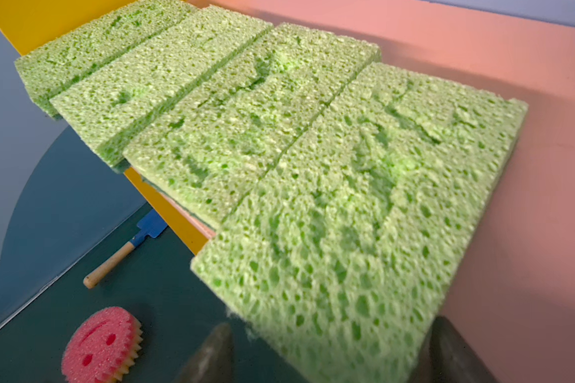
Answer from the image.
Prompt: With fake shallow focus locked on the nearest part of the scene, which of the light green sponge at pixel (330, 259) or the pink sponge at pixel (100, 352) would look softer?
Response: The pink sponge

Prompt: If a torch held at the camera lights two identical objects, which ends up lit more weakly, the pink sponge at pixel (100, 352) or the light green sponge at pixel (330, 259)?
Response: The pink sponge

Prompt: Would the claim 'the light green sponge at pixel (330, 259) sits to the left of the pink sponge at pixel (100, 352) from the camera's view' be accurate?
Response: No

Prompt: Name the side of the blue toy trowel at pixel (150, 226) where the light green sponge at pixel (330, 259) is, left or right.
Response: Right

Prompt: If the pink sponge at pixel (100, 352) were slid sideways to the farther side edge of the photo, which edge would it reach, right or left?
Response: Right

